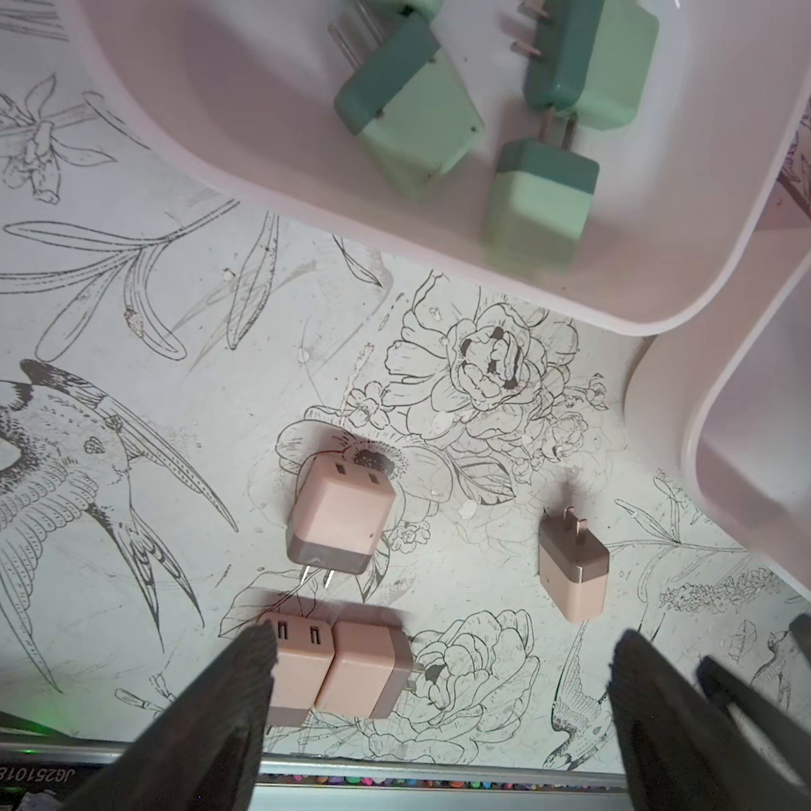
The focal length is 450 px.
Does the teal box near (545, 178) lie left or right of the jaws? right
Which horizontal and vertical shift centers the end effector on the teal plug near (595, 38) in centimeters? Just the number. Count right and up as positive. (6.1, 12.7)
how far in front of the tool tip is the teal box near (545, 178), along the approach
Measure in centimeters. Just the number. 15.1
how far ahead along the gripper direction is the teal plug near (595, 38)
Measure in centimeters. Just the number. 16.4
